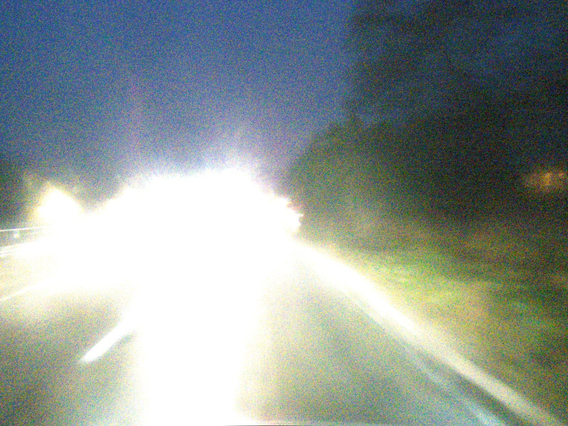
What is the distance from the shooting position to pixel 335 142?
98.6ft

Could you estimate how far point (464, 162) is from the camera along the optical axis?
19.4 metres

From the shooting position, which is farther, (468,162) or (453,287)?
(468,162)

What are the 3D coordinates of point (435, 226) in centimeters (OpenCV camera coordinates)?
(554, 47, 2114)

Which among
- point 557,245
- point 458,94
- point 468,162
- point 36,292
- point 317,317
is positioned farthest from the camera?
point 458,94

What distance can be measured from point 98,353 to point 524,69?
610 inches

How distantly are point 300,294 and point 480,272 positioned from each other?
3.81m

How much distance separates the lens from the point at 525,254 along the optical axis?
14118 mm

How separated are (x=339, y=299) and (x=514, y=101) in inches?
382

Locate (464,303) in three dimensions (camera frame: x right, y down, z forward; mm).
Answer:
(2347, 1122, 7513)

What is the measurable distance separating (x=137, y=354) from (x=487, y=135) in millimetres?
14947

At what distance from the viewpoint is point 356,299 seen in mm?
9653

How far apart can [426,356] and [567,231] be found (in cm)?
955

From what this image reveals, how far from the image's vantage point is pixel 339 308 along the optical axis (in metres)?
8.76

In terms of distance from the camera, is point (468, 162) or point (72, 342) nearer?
point (72, 342)

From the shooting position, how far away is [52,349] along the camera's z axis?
6.32 m

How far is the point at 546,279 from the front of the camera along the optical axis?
34.0ft

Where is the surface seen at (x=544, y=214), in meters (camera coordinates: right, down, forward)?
(6.82, 0.03, 15.21)

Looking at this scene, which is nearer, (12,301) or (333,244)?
(12,301)

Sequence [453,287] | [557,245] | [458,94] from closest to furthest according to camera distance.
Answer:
[453,287] < [557,245] < [458,94]

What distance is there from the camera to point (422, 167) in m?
23.9

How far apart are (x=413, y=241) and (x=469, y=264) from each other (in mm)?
7694

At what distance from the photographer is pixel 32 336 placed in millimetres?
6935
